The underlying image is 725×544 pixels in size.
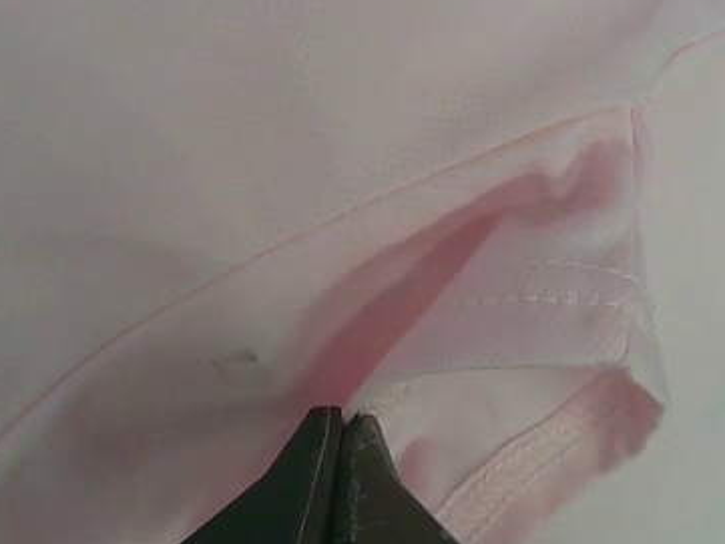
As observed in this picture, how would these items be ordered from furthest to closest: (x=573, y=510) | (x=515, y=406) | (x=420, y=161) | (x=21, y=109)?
(x=573, y=510), (x=515, y=406), (x=420, y=161), (x=21, y=109)

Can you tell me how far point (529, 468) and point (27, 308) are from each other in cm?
11.5

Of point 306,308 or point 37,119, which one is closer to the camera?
point 37,119

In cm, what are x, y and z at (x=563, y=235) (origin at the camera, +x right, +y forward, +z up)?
(4.3, 16.5, 0.8)

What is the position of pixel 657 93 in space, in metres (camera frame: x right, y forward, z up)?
(0.062, 0.163, 0.038)

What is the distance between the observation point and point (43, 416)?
143 millimetres

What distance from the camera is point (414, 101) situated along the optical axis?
0.145 m

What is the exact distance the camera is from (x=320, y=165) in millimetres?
143

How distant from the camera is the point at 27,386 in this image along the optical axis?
0.140m

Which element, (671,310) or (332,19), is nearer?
(332,19)

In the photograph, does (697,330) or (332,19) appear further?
(697,330)

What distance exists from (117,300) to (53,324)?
0.038 feet

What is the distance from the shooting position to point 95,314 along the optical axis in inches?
5.48

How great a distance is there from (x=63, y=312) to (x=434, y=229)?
0.071 meters

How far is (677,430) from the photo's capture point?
0.207 metres

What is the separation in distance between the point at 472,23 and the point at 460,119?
0.018 metres

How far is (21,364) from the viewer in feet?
0.453

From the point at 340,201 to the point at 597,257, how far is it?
0.196 ft

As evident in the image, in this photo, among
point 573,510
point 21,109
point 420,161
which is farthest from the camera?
point 573,510

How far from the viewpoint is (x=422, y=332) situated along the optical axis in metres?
0.160

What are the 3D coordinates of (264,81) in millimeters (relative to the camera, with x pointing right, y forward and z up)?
(-17, 134, 32)

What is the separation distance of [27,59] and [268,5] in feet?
0.126

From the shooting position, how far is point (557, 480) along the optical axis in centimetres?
19.0
